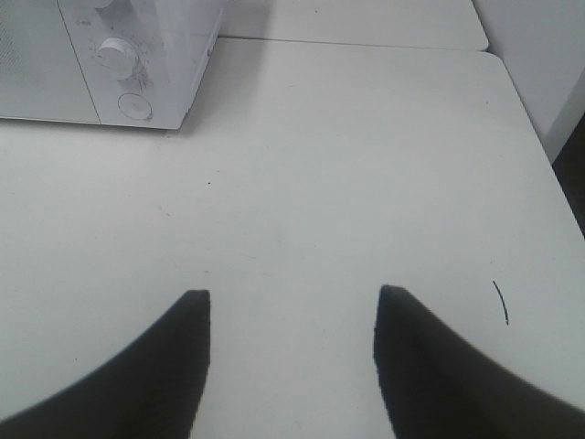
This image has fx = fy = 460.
Along the image's horizontal axis, which side of the microwave at (84, 61) do the jaws fall on? right
Name the horizontal side of the gripper, as seen in the picture, where the round white button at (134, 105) is. left
Gripper should back off from the small round white timer knob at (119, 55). Down or up in the image? down
Is the hand placed to the right of the small round white timer knob? yes
